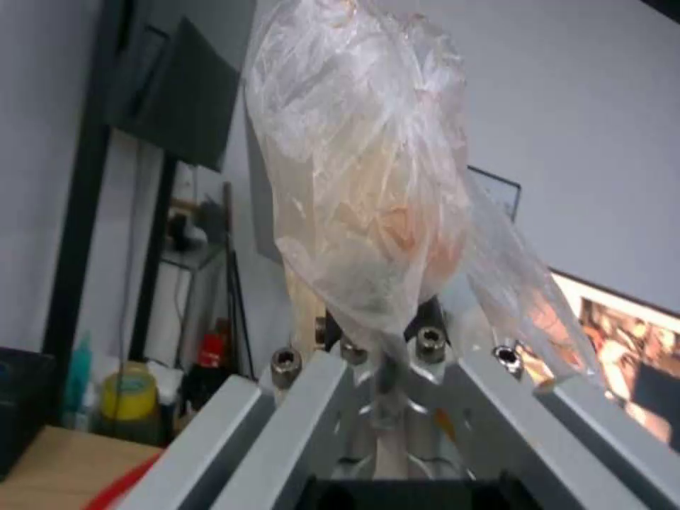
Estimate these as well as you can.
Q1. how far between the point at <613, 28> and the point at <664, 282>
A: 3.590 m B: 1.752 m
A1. B

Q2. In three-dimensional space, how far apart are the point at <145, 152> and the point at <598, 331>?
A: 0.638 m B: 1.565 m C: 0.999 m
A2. B

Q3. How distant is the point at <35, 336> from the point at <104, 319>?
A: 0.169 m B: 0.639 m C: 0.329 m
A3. C

